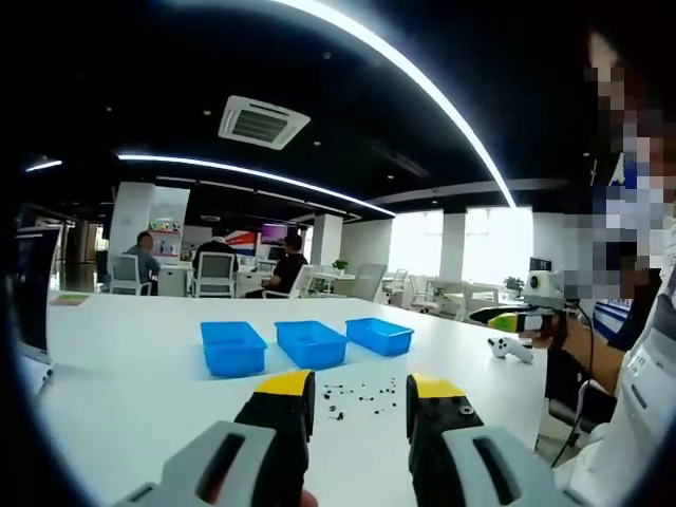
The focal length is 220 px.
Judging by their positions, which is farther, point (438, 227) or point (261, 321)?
point (438, 227)

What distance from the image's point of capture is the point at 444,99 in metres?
1.41

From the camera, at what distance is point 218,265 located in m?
2.21

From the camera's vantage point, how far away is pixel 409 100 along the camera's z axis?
172.3cm

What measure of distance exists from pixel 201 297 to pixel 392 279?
3.48m

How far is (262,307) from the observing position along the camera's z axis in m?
0.92

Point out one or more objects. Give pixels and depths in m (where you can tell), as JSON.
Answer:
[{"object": "person", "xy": [634, 306]}, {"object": "white controller", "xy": [511, 348], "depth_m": 0.474}, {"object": "white table", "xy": [127, 370]}]

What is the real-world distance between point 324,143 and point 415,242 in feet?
9.45

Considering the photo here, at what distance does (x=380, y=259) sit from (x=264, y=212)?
2.97 meters

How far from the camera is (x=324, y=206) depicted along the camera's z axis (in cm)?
487.6

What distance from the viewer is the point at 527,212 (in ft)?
10.14

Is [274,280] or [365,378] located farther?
[274,280]

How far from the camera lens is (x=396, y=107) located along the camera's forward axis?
1848 millimetres

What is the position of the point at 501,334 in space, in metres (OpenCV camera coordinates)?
(0.581, 0.249, 0.726)

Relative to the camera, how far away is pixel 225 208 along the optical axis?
4.68m

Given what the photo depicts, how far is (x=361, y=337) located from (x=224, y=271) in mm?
2305

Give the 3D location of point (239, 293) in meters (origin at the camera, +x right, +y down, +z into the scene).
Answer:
(-1.534, 0.284, 2.678)

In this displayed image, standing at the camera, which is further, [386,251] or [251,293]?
[386,251]
